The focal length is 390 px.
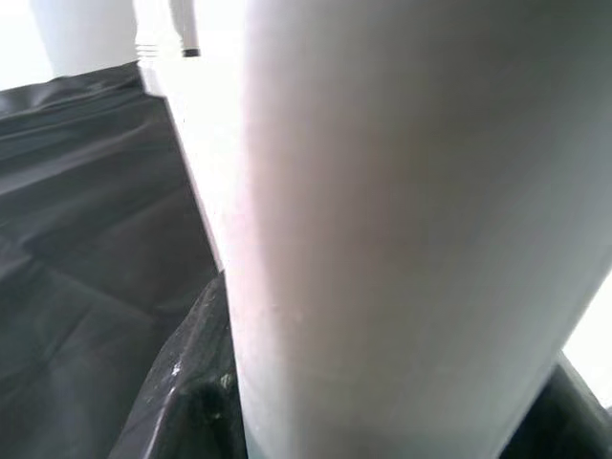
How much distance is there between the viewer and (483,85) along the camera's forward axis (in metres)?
0.042

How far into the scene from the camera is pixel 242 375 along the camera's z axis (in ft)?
0.202

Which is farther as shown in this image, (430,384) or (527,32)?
(430,384)

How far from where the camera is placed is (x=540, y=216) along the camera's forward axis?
0.048 metres

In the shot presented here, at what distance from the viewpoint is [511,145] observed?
0.044 m

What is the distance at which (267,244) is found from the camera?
5.3 cm

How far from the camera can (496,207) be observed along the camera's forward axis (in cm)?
4.7

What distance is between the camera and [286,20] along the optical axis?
42mm

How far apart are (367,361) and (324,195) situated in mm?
27

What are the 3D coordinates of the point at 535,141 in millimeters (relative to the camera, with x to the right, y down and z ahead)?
(26, -10, 44)

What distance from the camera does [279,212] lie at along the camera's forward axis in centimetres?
5.1

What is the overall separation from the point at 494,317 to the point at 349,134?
0.111 feet

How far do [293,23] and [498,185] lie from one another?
30mm

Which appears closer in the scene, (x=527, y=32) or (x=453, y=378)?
(x=527, y=32)

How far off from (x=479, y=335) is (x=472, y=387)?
11 mm

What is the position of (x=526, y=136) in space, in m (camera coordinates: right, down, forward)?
(0.025, -0.010, 0.044)

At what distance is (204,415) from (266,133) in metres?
0.043

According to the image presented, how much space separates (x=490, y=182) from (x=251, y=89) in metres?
0.030

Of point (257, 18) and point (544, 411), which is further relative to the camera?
point (544, 411)

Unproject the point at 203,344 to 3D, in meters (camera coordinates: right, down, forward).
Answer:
(-0.017, 0.019, 0.062)

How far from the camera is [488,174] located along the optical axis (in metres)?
0.045
